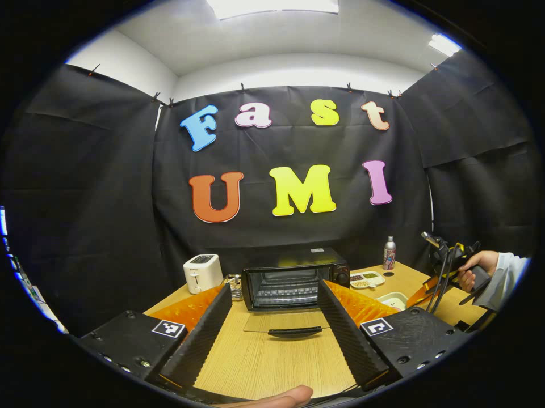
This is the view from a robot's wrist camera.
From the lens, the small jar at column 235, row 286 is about 24.7 inches away.
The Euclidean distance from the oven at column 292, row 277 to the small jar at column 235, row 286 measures 9.0 inches.
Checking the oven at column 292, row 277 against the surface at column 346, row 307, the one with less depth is the surface at column 346, row 307.
